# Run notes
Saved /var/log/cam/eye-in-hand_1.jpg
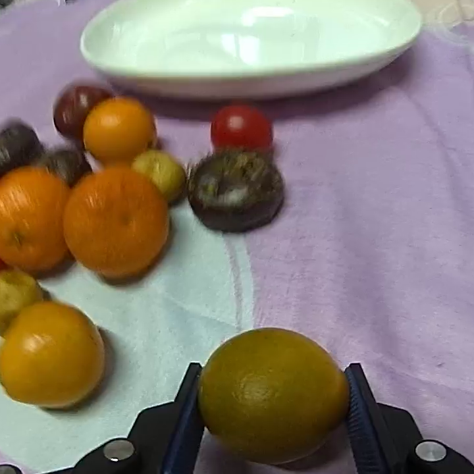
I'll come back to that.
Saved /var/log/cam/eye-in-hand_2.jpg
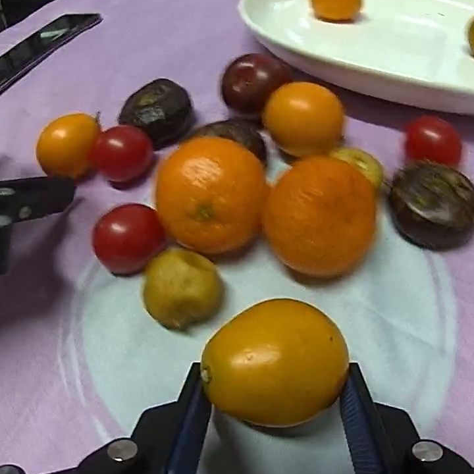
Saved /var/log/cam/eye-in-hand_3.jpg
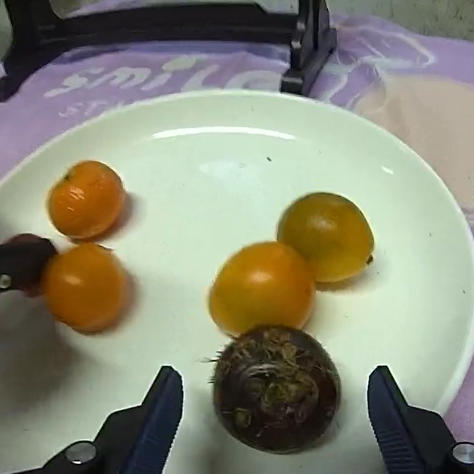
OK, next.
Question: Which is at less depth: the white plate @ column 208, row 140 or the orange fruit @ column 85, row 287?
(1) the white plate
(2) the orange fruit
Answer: 2

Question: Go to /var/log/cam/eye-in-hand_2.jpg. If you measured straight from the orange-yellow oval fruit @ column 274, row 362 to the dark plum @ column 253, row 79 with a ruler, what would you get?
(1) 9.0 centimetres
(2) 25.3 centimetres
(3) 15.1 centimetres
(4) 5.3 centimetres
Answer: 3

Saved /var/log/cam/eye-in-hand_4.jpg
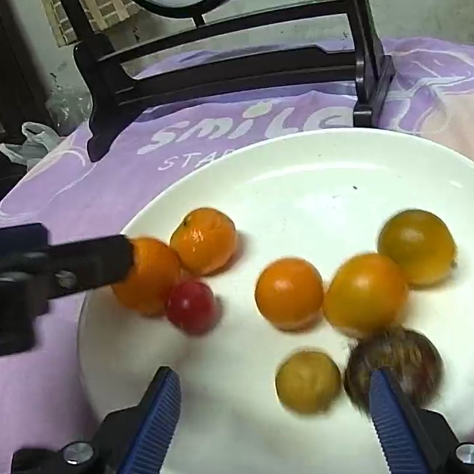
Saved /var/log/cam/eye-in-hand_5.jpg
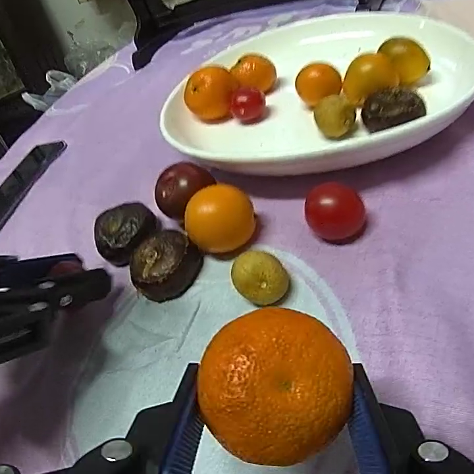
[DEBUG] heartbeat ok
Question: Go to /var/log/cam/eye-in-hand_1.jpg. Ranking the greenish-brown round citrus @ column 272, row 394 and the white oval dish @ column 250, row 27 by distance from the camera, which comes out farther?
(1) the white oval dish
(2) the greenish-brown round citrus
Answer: 1

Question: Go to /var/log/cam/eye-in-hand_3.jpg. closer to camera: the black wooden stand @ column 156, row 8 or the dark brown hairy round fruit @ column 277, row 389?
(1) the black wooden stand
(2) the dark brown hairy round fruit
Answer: 2

